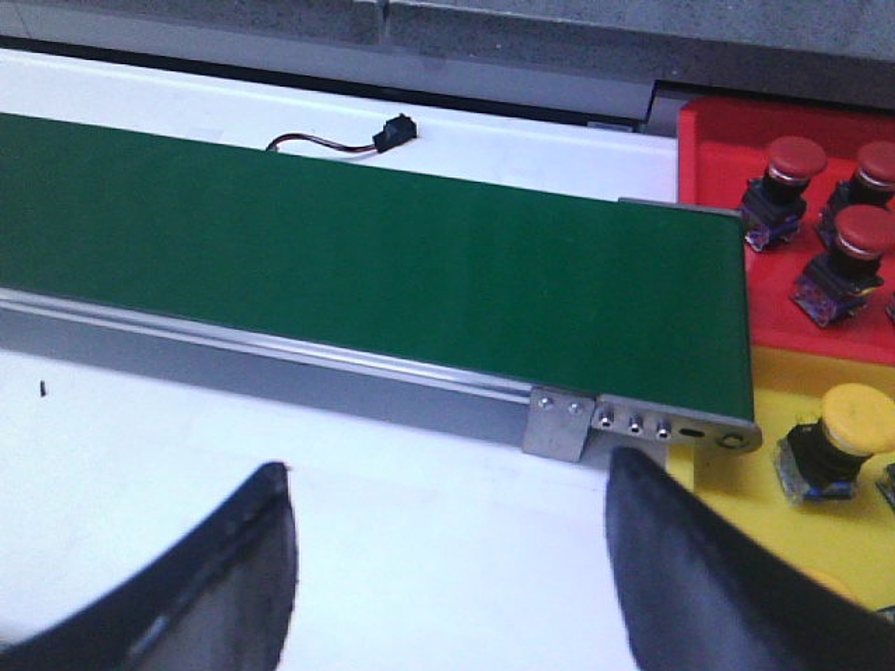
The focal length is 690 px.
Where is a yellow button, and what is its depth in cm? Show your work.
Position in the image: (853, 420)
Endpoints: (857, 383), (857, 455)
Size in the image = 455 - 383 = 72 px
Real size: about 3.6 cm
Distance from the camera = focal length * real size / size in the image = 690 * 3.6 / 72 = 34.5 cm
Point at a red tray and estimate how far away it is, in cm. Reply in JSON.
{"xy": [713, 140], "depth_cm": 57.7}
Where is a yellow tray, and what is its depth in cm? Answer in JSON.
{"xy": [783, 399], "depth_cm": 42.5}
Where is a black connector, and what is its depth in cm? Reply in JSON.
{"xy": [396, 133], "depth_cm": 57.7}
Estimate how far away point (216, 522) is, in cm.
9.1
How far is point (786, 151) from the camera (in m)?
0.453
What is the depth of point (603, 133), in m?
0.589
